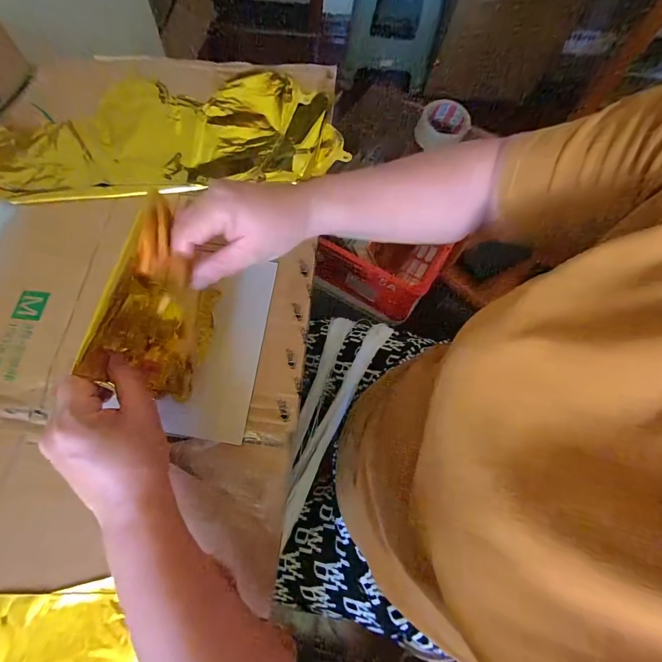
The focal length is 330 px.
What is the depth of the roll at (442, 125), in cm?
70.0
